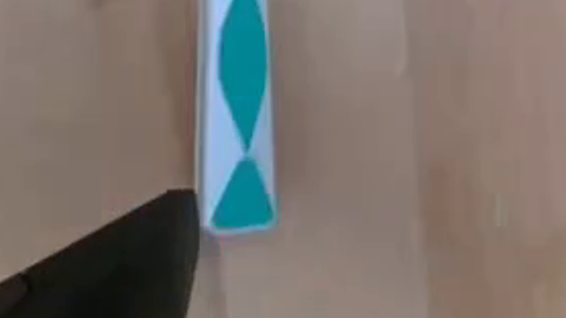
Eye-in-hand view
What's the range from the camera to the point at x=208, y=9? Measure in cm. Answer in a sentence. The depth is 12.8 cm.
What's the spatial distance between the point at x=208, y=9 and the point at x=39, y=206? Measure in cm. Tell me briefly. Best guess: 5.2 cm.
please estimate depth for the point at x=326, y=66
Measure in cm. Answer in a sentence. Its depth is about 14.1 cm.
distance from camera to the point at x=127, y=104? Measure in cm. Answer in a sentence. Its depth is about 13.5 cm.
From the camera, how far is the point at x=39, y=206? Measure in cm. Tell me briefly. About 13.6 cm from the camera.
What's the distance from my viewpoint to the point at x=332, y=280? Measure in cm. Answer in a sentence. The point at x=332, y=280 sits about 14.9 cm away.
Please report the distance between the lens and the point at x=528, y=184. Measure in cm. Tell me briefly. 15.4 cm, roughly.
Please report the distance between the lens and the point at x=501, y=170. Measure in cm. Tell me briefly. Roughly 15.3 cm from the viewpoint.
